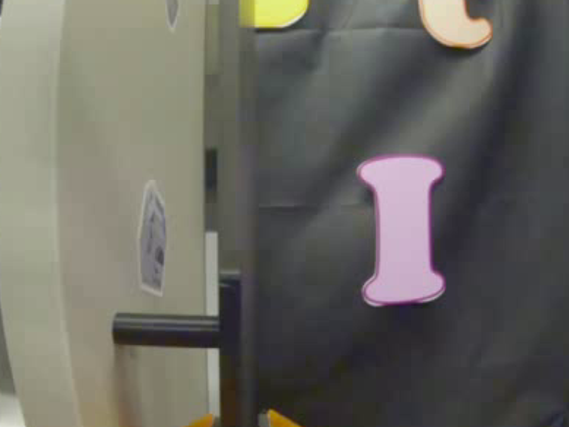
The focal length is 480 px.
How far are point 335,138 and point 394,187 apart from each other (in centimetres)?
6.0

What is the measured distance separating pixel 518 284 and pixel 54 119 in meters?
0.371

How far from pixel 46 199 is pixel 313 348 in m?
0.293

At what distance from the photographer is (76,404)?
0.304ft

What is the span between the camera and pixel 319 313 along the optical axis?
1.133ft

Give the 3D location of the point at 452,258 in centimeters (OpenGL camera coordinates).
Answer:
(13.2, -3.8, -34.8)

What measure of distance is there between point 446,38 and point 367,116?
0.105 metres

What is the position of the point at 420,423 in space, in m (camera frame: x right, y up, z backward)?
(0.123, -0.204, -0.358)

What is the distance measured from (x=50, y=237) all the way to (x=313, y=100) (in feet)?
0.913

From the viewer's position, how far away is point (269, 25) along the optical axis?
0.330 metres

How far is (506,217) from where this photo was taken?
350mm

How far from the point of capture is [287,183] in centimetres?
34.0

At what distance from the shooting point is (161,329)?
11.9 cm

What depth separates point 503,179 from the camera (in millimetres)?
348

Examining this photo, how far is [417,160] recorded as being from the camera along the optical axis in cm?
34.0

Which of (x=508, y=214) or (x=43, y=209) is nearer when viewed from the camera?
(x=43, y=209)

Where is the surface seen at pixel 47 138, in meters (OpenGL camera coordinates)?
(-0.050, 0.019, -0.090)

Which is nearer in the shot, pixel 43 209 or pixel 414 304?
pixel 43 209

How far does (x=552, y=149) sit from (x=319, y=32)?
22.2 cm

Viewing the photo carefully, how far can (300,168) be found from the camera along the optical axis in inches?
13.40
